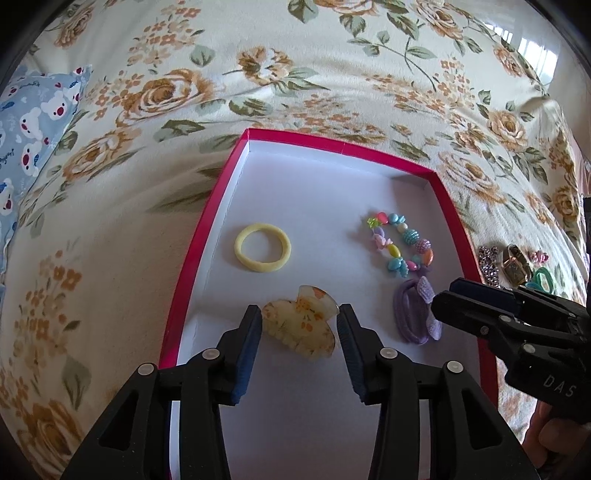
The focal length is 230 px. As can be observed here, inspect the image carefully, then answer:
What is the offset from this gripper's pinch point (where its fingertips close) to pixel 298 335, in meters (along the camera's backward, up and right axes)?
(0.019, -0.008, 0.000)

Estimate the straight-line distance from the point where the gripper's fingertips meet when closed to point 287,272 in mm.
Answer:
32

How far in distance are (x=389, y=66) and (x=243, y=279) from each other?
490 millimetres

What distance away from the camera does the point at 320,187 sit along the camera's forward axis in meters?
0.201

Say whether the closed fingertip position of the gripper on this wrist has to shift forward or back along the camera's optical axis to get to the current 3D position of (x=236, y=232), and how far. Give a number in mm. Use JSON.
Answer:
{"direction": "forward", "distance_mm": 32}

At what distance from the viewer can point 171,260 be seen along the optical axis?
0.146m

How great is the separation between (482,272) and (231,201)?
0.260 metres

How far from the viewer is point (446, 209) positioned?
0.195 meters

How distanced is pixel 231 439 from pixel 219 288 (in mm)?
96

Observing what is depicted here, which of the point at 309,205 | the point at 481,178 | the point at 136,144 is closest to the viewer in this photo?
the point at 309,205

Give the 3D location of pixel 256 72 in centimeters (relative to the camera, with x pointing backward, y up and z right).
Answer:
(-30.3, 31.7, -7.4)

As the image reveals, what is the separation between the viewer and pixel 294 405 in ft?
0.358

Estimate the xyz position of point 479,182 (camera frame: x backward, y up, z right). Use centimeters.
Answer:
(-26.6, 11.1, 28.7)

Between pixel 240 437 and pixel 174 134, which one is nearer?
pixel 240 437

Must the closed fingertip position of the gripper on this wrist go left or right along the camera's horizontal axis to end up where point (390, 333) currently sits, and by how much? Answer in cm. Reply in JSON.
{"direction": "right", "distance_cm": 6.3}

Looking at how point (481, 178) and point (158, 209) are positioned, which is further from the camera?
point (481, 178)

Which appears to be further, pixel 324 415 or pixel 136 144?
pixel 136 144

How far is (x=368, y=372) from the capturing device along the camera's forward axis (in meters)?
0.071

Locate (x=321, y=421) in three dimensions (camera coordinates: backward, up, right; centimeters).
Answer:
(-10.5, -9.8, 1.3)

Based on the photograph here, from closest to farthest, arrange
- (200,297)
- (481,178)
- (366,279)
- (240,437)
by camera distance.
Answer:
(240,437) < (200,297) < (366,279) < (481,178)

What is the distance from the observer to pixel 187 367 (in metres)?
0.068

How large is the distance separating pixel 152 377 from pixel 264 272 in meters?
0.100

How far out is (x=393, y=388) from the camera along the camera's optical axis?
0.059m

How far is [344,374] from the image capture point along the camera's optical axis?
122mm

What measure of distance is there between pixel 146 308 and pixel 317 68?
1.495ft

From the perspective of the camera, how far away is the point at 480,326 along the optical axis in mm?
89

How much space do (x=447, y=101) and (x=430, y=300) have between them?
524mm
